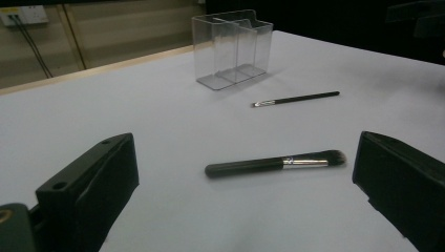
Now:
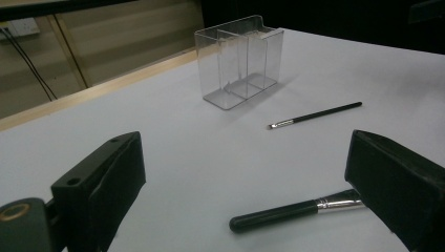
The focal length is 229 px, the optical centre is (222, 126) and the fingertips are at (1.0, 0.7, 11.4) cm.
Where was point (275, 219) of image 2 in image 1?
[245, 170]
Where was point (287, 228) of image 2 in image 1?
[254, 177]
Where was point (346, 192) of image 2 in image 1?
[311, 154]
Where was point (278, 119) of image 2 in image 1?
[262, 100]
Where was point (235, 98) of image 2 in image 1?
[225, 81]
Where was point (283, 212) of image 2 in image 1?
[252, 164]
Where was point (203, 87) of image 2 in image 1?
[196, 71]
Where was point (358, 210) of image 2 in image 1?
[319, 169]
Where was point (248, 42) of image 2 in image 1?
[241, 33]
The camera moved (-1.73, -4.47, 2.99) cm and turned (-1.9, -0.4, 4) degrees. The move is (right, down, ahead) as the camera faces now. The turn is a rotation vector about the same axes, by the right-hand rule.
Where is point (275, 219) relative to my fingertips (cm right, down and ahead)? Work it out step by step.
Same point in image 1: (245, 170)
Lens distortion: small
Corrected for the turn = (245, 170) rotated by (1.9, 0.4, -4) degrees = (249, 160)
Parallax in y = 160 - 219 = -59 px
Pixels from centre = 160 - 126 = 34 px
Depth = (focal length × move down - pixels from centre × move ahead) / parallax = (229 × (-4.47) - 34 × 2.99) / (-59) = (-1023.63 - 101.66) / (-59) = -1125.29 / (-59) = 19.1 cm
Right of the camera = (x - centre x) × depth / focal length = (275 - 222) × 19.1 / 229 = 4.4 cm
Down from the camera = (y - centre y) × depth / focal length = (219 - 126) × 19.1 / 229 = 7.8 cm
From the fingertips = (right, down, depth) - fingertips = (4.4, 7.8, 19.1) - (1.0, 0.7, 11.4) = (3.4, 7.1, 7.7) cm
Would the fingertips close on that exact spot? no
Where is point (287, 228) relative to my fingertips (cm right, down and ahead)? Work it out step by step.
Same point in image 1: (254, 177)
Lens distortion: small
Corrected for the turn = (254, 177) rotated by (1.9, 0.4, -4) degrees = (259, 167)
Parallax in y = 167 - 228 = -61 px
Pixels from centre = 167 - 126 = 41 px
Depth = (focal length × move down - pixels from centre × move ahead) / parallax = (229 × (-4.47) - 41 × 2.99) / (-61) = (-1023.63 - 122.59) / (-61) = -1146.22 / (-61) = 18.8 cm
Right of the camera = (x - centre x) × depth / focal length = (287 - 222) × 18.8 / 229 = 5.3 cm
Down from the camera = (y - centre y) × depth / focal length = (228 - 126) × 18.8 / 229 = 8.4 cm
From the fingertips = (right, down, depth) - fingertips = (5.3, 8.4, 18.8) - (1.0, 0.7, 11.4) = (4.3, 7.7, 7.4) cm
Would the fingertips close on that exact spot? no
